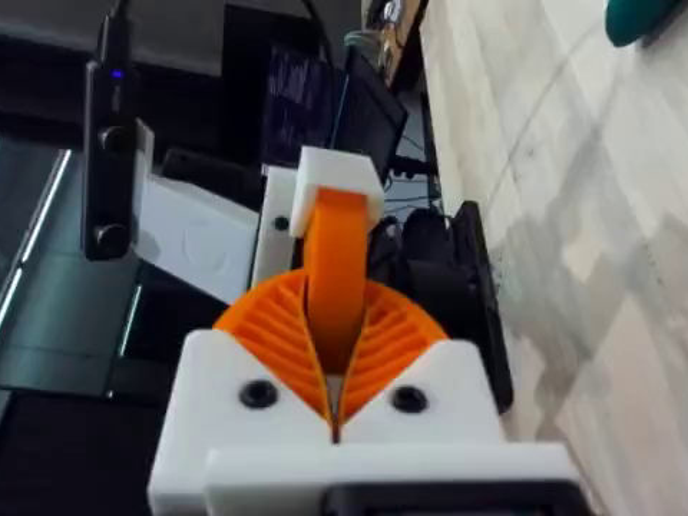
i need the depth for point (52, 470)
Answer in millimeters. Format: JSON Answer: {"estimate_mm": 1574}
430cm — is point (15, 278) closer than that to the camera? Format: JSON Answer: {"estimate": true}
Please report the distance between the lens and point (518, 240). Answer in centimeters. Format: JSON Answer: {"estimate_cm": 40.6}
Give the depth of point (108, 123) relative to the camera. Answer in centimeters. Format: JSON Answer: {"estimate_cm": 30.3}
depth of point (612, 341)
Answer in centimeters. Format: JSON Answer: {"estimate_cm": 28.8}
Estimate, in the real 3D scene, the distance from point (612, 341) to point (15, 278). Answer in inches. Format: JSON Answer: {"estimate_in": 131.5}
